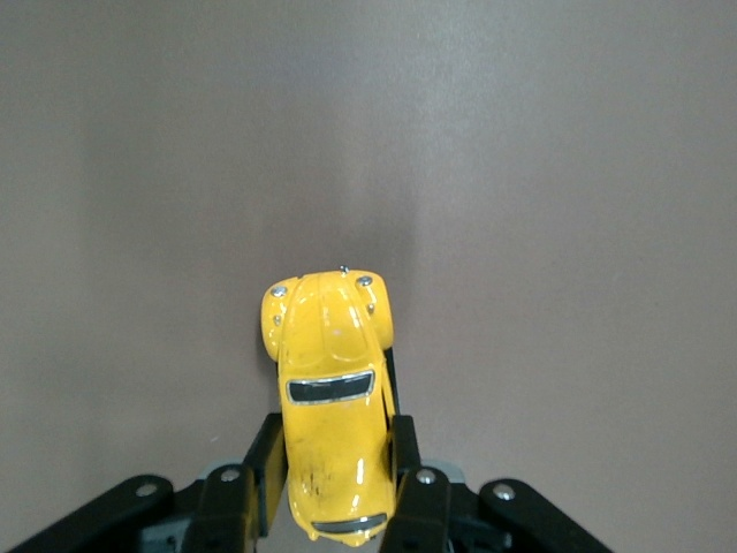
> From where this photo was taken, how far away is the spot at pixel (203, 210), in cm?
18.5
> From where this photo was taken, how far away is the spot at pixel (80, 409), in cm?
18.6
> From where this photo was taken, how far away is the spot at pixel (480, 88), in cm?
19.0
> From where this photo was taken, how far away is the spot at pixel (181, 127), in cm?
18.4
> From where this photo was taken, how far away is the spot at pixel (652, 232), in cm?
19.7
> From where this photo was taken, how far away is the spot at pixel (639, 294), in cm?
19.8
